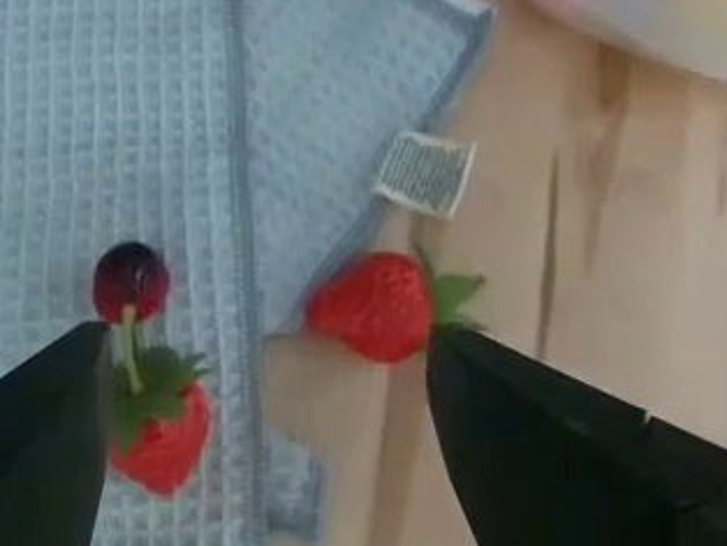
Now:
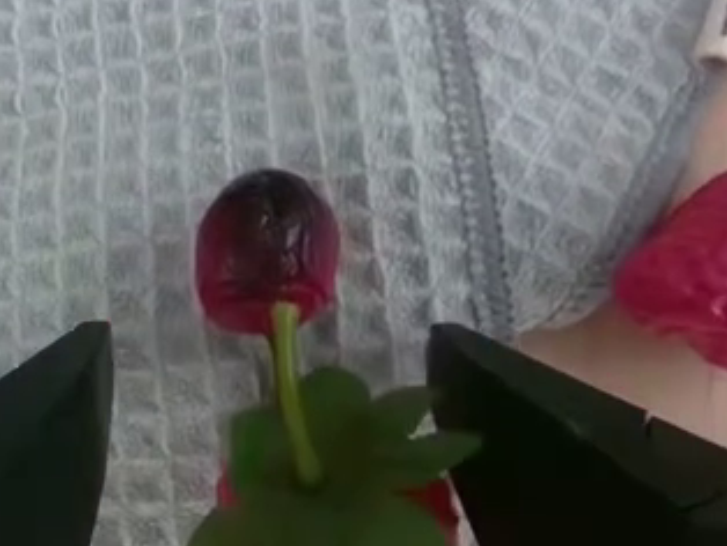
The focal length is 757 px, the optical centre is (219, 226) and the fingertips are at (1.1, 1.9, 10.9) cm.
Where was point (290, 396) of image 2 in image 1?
[129, 352]
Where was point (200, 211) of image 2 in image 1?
[96, 262]
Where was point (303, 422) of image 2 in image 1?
[134, 364]
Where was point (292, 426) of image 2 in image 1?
[129, 366]
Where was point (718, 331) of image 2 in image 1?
[353, 336]
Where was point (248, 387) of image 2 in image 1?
[116, 351]
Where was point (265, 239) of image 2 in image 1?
[127, 277]
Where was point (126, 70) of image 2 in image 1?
[65, 181]
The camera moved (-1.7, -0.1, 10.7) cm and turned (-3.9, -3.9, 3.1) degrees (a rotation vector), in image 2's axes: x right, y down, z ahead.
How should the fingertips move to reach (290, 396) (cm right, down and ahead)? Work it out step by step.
Match in image 1: (129, 352)
Lens distortion: small
Corrected for the turn = (129, 352) rotated by (3.9, 3.9, -3.1) degrees = (187, 302)
Parallax in x = 187 - 290 = -103 px
Pixels from centre = 187 - 219 = -32 px
Depth = (focal length × move right - pixels from centre × move ahead) / parallax = (757 × (-1.7) - (-32) × 10.7) / (-103) = (-1286.9 - (-342.4)) / (-103) = -944.5 / (-103) = 9.2 cm
Right of the camera = (x - centre x) × depth / focal length = (290 - 219) × 9.2 / 757 = 0.9 cm
Down from the camera = (y - centre y) × depth / focal length = (396 - 226) × 9.2 / 757 = 2.1 cm
Offset = (right, down, depth) - fingertips = (0.9, 2.1, 9.2) - (1.1, 1.9, 10.9) = (-0.2, 0.2, -1.7) cm
Would the fingertips close on that exact spot? yes
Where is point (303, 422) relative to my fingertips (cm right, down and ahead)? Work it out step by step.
Match in image 1: (134, 364)
Lens distortion: small
Corrected for the turn = (134, 364) rotated by (3.9, 3.9, -3.1) degrees = (193, 314)
Parallax in x = 193 - 303 = -110 px
Pixels from centre = 193 - 219 = -26 px
Depth = (focal length × move right - pixels from centre × move ahead) / parallax = (757 × (-1.7) - (-26) × 10.7) / (-110) = (-1286.9 - (-278.2)) / (-110) = -1008.7 / (-110) = 9.2 cm
Right of the camera = (x - centre x) × depth / focal length = (303 - 219) × 9.2 / 757 = 1.0 cm
Down from the camera = (y - centre y) × depth / focal length = (422 - 226) × 9.2 / 757 = 2.4 cm
Offset = (right, down, depth) - fingertips = (1.0, 2.4, 9.2) - (1.1, 1.9, 10.9) = (-0.1, 0.5, -1.7) cm
Would the fingertips close on that exact spot? yes
